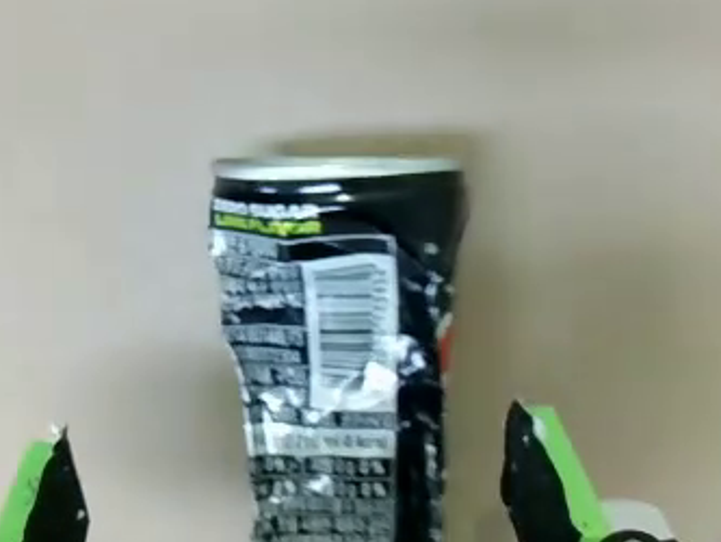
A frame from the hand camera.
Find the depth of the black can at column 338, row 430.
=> 15 centimeters
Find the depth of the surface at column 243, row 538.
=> 20 centimeters
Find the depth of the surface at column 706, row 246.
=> 18 centimeters
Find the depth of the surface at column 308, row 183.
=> 14 centimeters
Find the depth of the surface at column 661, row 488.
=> 19 centimeters
